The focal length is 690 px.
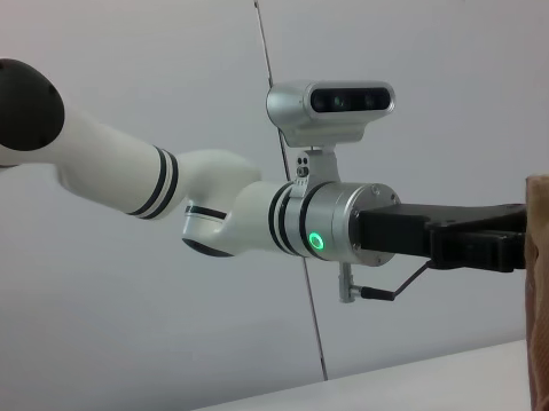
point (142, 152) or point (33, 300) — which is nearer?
point (142, 152)

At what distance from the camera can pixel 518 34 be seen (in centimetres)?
83.5

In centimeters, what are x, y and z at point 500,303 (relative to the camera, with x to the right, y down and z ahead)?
(27.4, 12.0, 84.0)

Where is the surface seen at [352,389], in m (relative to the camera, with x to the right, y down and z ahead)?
(0.085, 0.200, 0.749)

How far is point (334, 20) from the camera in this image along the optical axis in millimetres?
810

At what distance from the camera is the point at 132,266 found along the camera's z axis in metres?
0.791

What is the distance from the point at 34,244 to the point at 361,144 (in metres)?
0.388

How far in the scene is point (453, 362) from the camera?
783mm

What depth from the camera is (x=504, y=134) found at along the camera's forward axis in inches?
33.05

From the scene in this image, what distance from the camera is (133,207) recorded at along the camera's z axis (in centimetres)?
52.6

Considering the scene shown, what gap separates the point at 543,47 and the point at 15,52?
611mm

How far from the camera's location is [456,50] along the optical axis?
82.8 cm

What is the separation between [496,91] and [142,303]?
19.23 inches

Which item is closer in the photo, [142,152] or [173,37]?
[142,152]

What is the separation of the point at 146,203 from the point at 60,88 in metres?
0.317

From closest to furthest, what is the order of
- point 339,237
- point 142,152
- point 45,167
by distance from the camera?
point 339,237
point 142,152
point 45,167

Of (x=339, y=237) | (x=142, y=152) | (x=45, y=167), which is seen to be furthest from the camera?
(x=45, y=167)

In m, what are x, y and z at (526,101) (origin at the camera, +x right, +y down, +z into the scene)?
(0.305, -0.126, 0.840)

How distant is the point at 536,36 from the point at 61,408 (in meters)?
0.705

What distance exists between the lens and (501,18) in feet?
2.727

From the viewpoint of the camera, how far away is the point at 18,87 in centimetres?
43.6

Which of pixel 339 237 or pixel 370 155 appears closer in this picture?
pixel 339 237

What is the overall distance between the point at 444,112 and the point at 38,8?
475 millimetres
